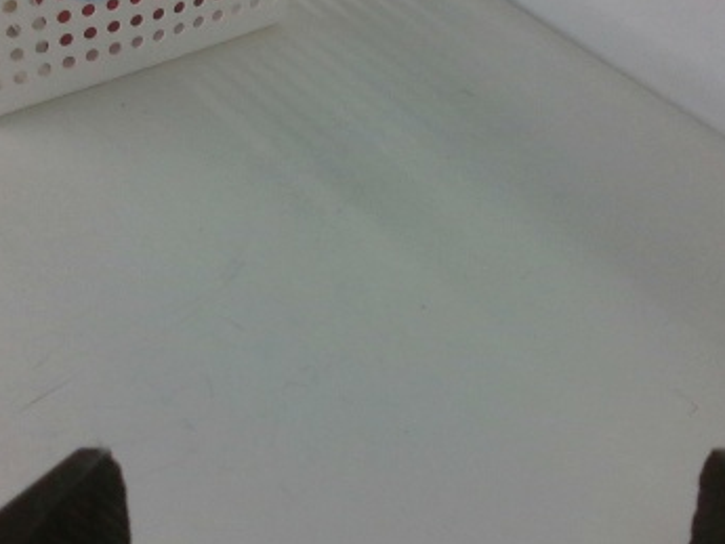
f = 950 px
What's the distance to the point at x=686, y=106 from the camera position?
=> Depth: 26.5 inches.
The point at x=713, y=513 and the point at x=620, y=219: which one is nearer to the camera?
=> That would be the point at x=713, y=513.
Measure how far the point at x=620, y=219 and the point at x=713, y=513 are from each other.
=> About 19.5 inches, straight-line.
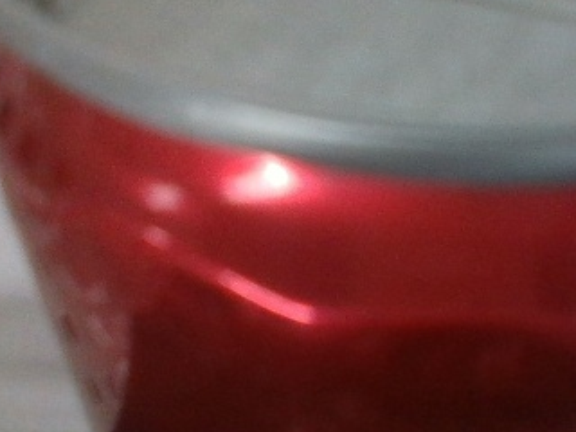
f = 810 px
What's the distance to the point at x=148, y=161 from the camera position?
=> Depth: 10.3 inches.
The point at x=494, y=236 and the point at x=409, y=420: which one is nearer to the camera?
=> That would be the point at x=409, y=420.
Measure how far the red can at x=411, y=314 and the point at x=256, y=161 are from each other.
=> About 2.7 inches, straight-line.
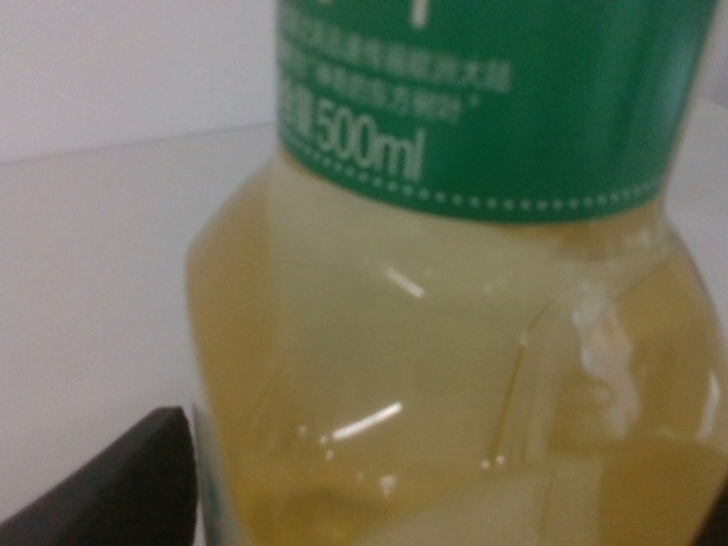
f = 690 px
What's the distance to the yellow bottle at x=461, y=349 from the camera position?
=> Depth: 11.8 inches.
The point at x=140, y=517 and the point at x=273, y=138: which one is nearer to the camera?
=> That would be the point at x=140, y=517.
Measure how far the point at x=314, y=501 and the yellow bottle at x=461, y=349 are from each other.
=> About 4.0 inches, straight-line.
